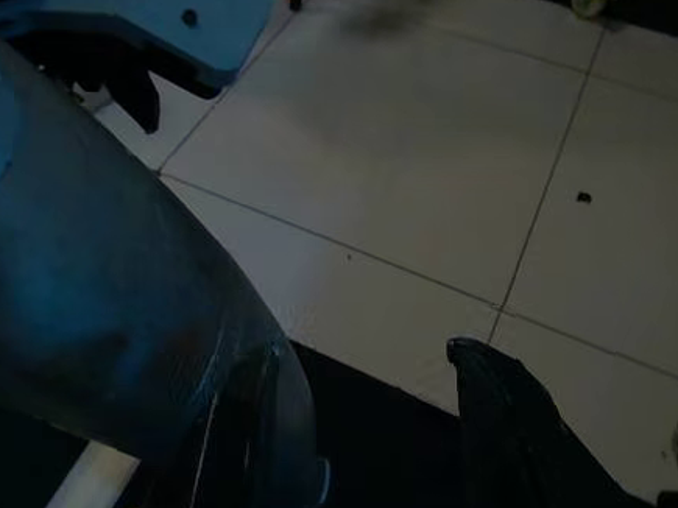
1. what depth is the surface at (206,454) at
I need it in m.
0.079 meters.
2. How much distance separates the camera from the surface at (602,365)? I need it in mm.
885 millimeters.
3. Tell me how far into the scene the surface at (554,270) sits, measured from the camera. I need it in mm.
967 millimeters.
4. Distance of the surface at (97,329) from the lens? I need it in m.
0.175 meters.
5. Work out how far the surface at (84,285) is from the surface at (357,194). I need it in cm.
87.3 centimeters.
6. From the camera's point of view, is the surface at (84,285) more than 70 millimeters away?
Yes.
